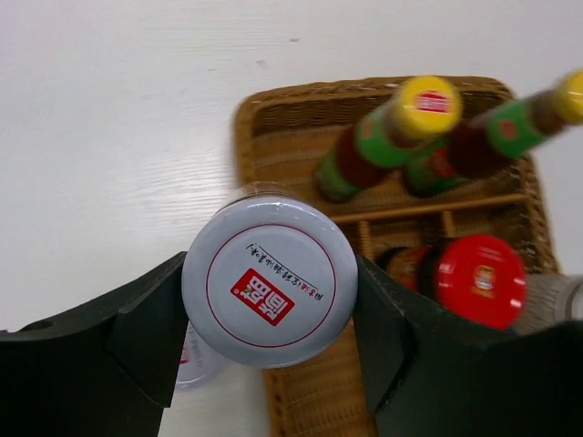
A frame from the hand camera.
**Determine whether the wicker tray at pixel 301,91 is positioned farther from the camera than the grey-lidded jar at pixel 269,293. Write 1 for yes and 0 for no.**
1

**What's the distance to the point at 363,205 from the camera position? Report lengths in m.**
0.378 metres

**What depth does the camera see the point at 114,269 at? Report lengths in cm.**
33.8 centimetres

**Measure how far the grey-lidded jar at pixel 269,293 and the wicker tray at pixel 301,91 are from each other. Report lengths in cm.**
25.2 centimetres

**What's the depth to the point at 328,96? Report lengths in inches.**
13.1 inches

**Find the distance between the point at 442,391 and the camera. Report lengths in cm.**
6.1 centimetres

